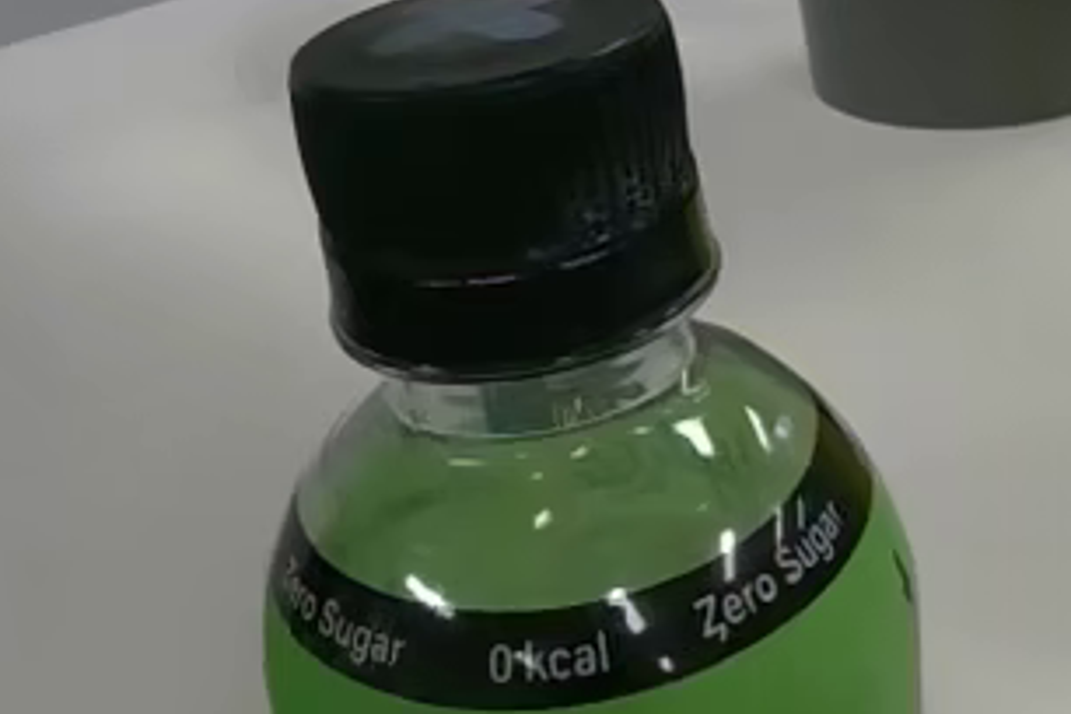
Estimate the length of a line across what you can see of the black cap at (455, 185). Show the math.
True size ≈ 2.8 cm
Opposite edges: (319, 212), (687, 140)
Size in pixels = √((687 - 319)² + (212 - 140)²) = 375 px
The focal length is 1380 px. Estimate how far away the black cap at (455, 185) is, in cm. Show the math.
Depth = focal length × true size / size in pixels = 1380 × 2.8 / 375 = 10.3 cm
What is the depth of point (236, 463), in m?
0.450
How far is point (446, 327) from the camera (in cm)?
10.2
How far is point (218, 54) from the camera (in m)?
0.855
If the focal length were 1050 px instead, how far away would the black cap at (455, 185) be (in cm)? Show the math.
Depth = focal length × true size / size in pixels = 1050 × 2.8 / 375 = 7.8 cm
